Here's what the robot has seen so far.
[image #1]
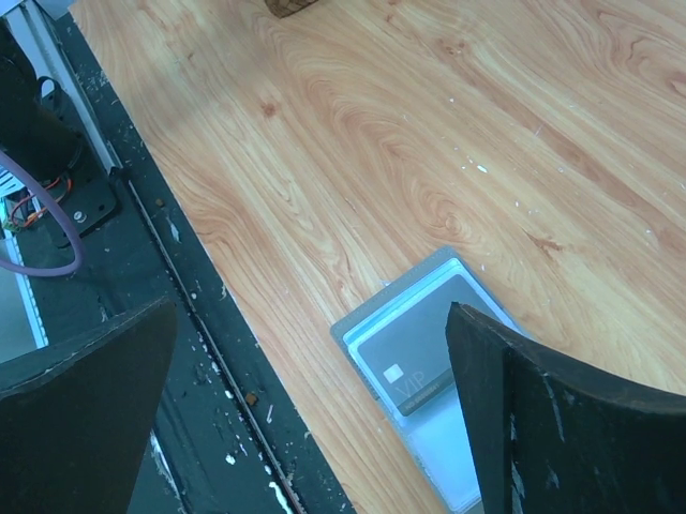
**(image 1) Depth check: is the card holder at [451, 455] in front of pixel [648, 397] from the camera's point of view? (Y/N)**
N

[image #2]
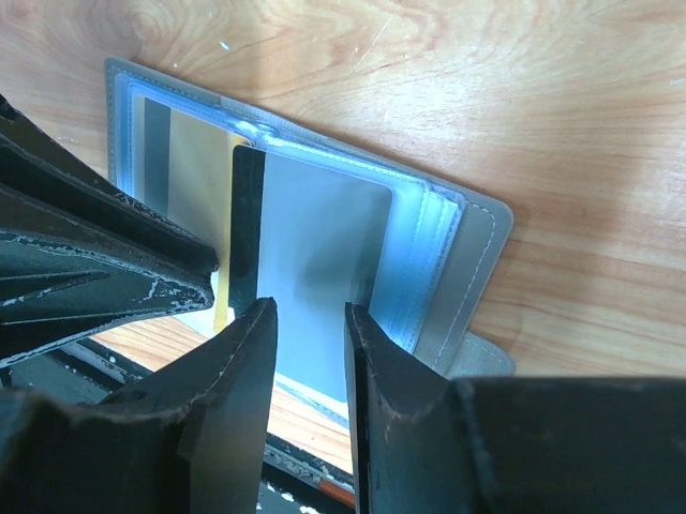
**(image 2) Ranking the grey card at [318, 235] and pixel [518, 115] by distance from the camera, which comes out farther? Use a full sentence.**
Ranking the grey card at [318, 235] and pixel [518, 115] by depth, the farther comes out as the grey card at [318, 235].

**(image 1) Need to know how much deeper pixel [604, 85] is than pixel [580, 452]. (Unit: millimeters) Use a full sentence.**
The depth of pixel [604, 85] exceeds that of pixel [580, 452] by 280 millimetres.

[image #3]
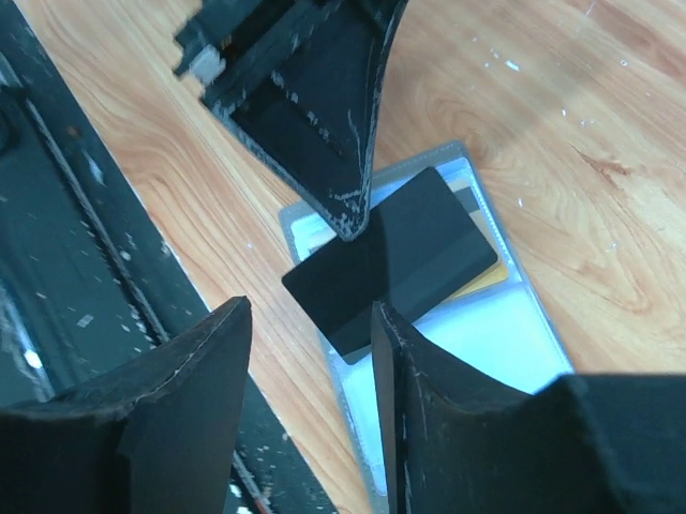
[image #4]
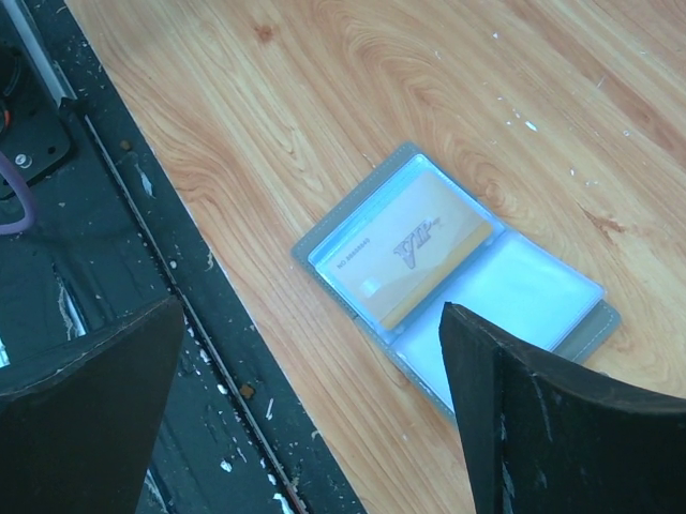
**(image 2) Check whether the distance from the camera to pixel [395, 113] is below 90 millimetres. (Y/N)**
N

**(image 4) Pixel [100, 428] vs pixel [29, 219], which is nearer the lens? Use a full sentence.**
Between pixel [100, 428] and pixel [29, 219], the lens is nearest to pixel [100, 428].

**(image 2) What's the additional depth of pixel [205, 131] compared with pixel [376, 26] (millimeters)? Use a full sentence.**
With pixel [376, 26] set to zero depth, pixel [205, 131] sits at 30 millimetres.

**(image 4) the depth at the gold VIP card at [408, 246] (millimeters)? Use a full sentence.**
The z-distance from the camera to the gold VIP card at [408, 246] is 269 millimetres.

